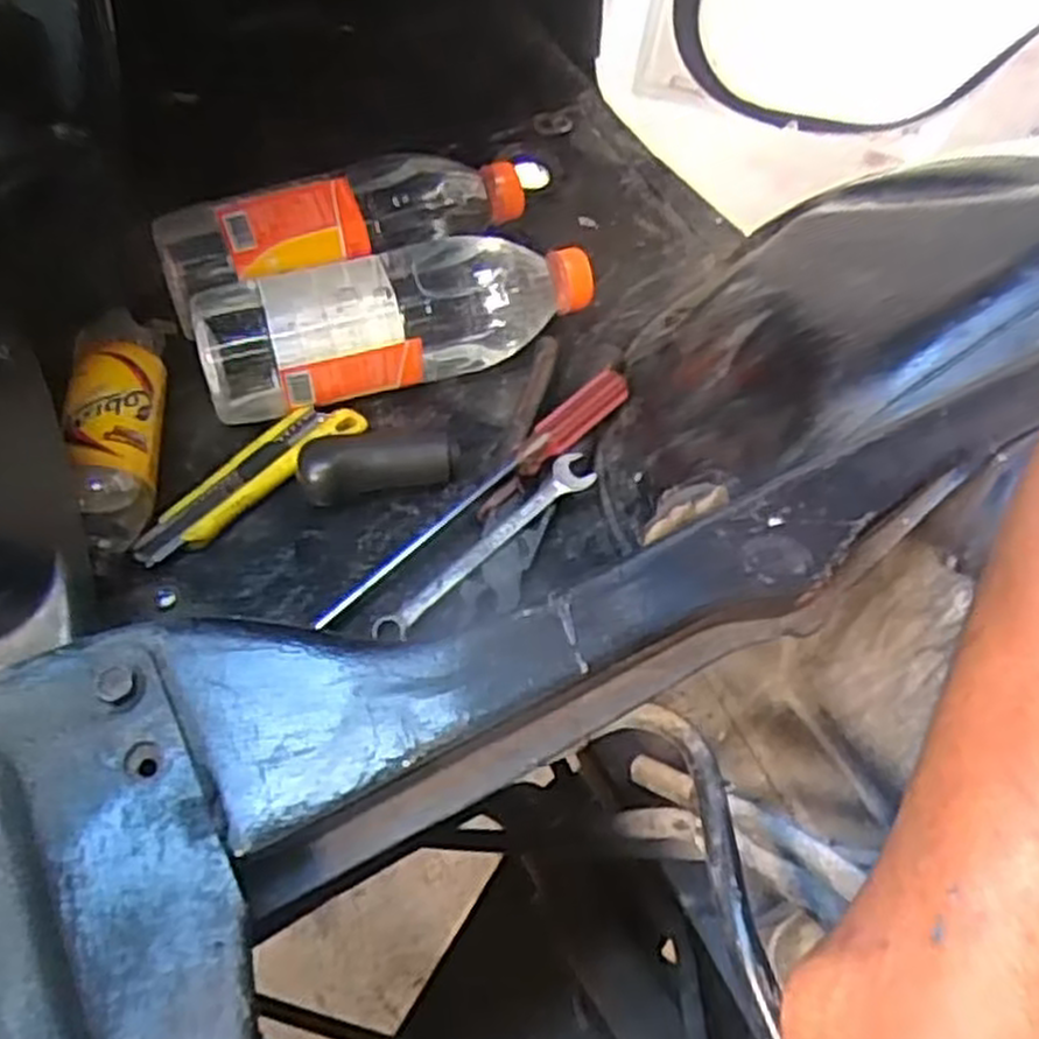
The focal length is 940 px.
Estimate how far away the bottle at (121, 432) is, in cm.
55.9
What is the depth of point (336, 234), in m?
0.603
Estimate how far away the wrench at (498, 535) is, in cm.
51.6
